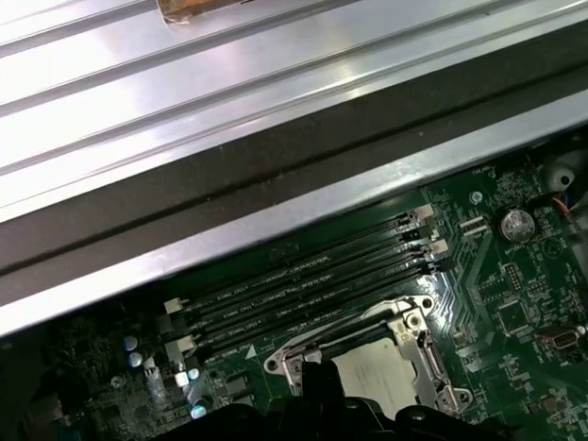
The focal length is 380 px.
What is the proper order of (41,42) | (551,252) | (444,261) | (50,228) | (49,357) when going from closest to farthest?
(50,228), (49,357), (444,261), (551,252), (41,42)

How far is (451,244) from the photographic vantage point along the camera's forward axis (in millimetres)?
220

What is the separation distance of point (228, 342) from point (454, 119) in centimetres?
17.3

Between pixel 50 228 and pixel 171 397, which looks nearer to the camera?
pixel 50 228

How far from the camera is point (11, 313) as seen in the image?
63 millimetres

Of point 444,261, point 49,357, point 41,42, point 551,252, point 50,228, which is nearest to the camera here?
point 50,228

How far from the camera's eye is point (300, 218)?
0.067 meters

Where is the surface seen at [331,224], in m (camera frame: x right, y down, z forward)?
(0.022, 0.002, 0.217)

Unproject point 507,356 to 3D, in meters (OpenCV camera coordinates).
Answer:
(0.123, 0.078, 0.212)

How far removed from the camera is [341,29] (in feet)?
0.832

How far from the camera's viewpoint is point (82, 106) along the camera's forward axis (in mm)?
241

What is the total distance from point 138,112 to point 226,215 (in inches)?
8.22

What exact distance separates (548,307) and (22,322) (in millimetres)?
252

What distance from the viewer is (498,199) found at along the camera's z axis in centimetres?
22.4

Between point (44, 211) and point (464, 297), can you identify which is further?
point (464, 297)

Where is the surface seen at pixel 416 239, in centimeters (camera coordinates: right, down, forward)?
(6.9, 1.1, 21.2)

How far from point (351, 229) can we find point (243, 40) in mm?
146

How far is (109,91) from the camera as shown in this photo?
0.243 m

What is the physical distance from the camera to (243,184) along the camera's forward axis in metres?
0.067

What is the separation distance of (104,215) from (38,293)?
0.058ft

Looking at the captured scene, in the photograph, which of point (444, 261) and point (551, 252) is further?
point (551, 252)

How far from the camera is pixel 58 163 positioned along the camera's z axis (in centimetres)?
23.6

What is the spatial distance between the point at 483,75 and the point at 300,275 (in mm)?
156
